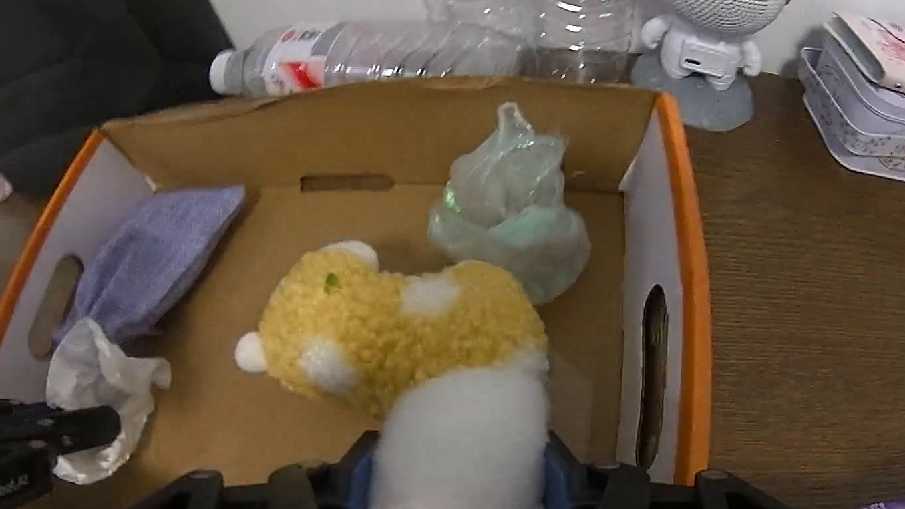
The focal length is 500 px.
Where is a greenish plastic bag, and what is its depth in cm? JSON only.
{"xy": [500, 210], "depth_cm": 18.7}
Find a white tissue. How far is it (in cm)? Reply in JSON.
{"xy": [92, 373], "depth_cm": 18.7}
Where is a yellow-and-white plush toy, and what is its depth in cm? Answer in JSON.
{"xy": [356, 333], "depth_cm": 15.9}
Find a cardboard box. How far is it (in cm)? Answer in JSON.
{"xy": [356, 161], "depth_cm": 24.5}
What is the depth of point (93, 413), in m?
0.18
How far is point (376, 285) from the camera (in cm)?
16.4
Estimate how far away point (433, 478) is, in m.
0.10
